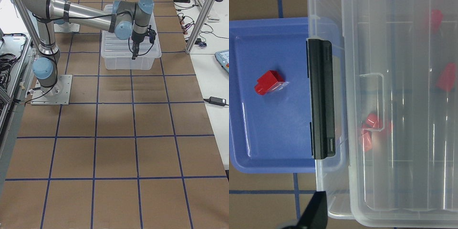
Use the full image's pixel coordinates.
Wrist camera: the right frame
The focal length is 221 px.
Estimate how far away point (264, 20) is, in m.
0.444
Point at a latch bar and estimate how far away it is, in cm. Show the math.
Position in the image: (322, 112)
Endpoints: (318, 39), (324, 158)
Size in pixels = √((324 - 318)² + (158 - 39)²) = 119 px
Real size ≈ 16.9 cm
Depth = focal length × real size / size in pixels = 221 × 16.9 / 119 = 31.4 cm
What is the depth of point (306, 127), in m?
0.496
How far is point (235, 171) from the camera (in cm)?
52.3
